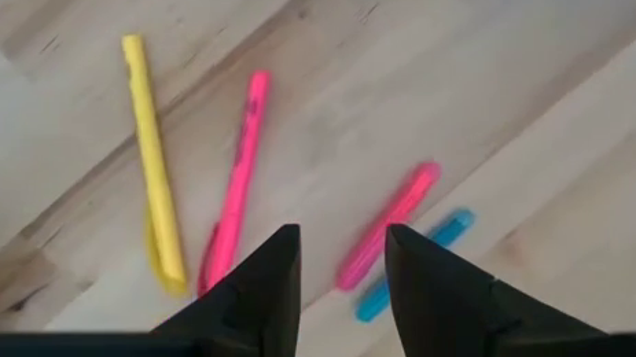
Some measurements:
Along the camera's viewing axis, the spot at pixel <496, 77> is 24.8 cm out.
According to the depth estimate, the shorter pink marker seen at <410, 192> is 24.9 cm from the camera.
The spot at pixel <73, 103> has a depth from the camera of 21.7 cm.
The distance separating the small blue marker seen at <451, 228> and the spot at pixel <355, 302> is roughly 7.1 cm.
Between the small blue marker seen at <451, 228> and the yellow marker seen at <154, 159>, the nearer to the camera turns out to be the yellow marker.
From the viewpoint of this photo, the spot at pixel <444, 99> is 24.6 cm away.
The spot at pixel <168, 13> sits 21.5 cm from the camera.
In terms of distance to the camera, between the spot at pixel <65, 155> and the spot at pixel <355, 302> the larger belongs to the spot at pixel <355, 302>.
